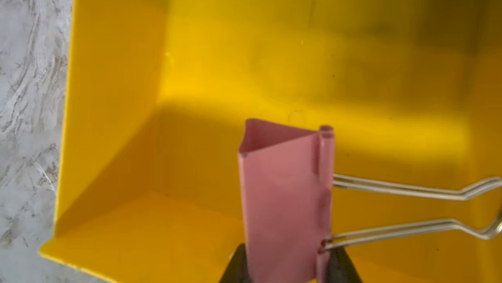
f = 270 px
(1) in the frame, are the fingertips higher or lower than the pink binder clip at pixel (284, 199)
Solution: Lower.
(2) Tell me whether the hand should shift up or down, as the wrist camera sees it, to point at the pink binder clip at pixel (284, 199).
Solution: Up.
